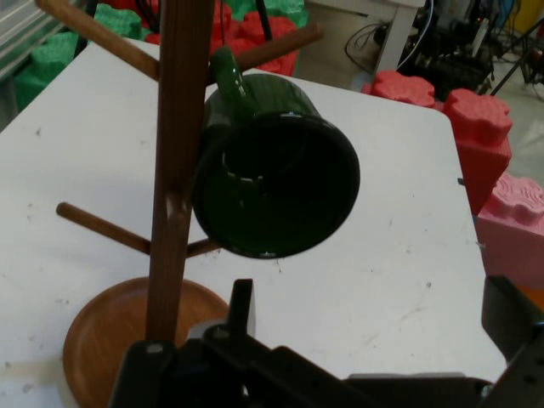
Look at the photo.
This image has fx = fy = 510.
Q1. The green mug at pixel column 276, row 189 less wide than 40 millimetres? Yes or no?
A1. no

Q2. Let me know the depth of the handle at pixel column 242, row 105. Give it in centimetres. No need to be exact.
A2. 26 centimetres

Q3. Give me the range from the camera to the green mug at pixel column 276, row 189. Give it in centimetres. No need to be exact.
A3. 34 centimetres

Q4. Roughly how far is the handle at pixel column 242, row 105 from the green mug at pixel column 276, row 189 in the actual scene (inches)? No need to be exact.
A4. 4 inches

